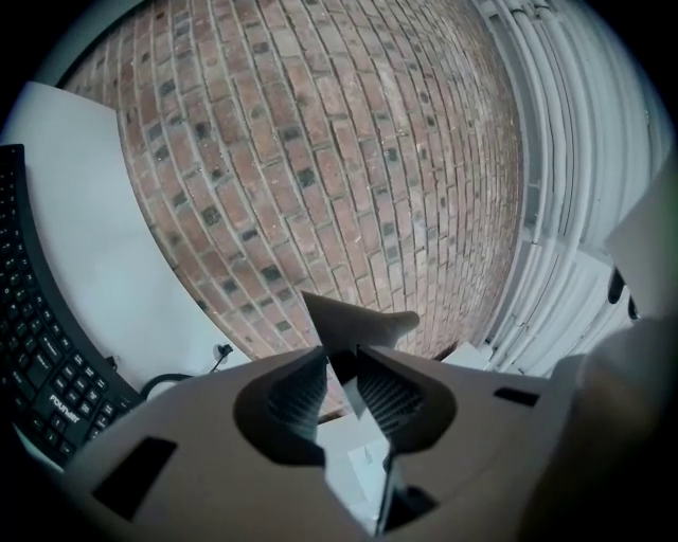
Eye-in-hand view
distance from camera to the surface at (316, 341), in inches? 21.7 inches
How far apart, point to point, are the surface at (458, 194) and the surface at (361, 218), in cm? 41.1 centimeters
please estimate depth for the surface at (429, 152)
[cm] 38.3 centimeters
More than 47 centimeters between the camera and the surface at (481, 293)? yes
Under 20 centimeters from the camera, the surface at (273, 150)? no
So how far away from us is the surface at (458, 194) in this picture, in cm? 47.9 centimeters
